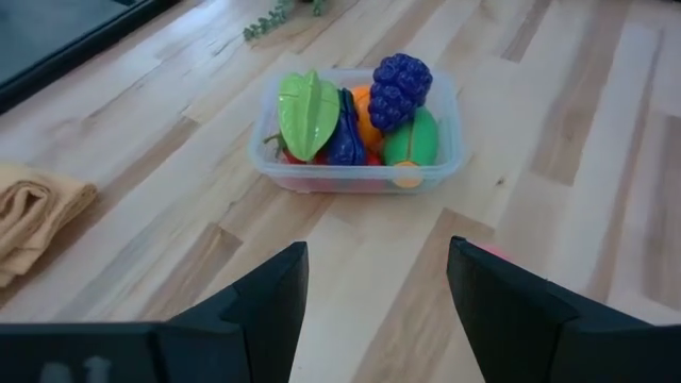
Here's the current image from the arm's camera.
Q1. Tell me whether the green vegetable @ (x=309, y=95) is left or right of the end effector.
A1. left

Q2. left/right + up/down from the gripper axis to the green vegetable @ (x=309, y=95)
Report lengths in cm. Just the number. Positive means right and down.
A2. [-3.7, -3.7]

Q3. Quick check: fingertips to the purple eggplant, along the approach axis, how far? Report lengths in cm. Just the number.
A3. 16.7

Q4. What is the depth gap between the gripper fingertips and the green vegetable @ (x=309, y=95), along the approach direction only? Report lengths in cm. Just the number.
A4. 17.6

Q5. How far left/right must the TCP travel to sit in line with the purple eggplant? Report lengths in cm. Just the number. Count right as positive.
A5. -0.9

